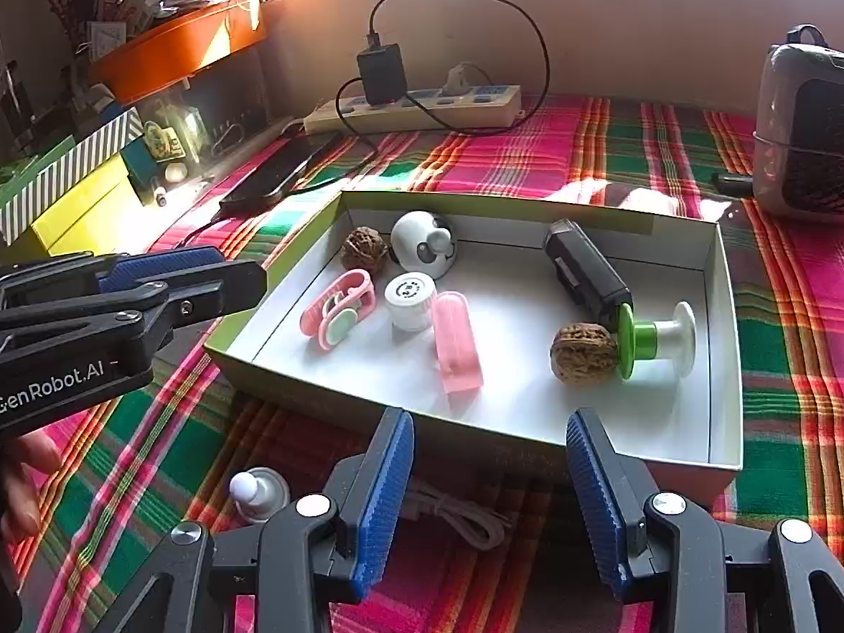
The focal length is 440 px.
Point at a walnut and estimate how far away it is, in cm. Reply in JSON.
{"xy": [582, 354], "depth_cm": 18.2}
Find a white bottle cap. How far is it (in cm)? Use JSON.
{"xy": [410, 292], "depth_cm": 22.4}
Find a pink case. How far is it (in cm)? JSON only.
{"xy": [458, 357], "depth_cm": 18.7}
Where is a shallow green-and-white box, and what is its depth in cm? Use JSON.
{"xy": [682, 425], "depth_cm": 17.3}
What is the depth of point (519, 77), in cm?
49.3
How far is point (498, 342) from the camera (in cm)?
21.9
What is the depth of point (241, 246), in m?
0.319
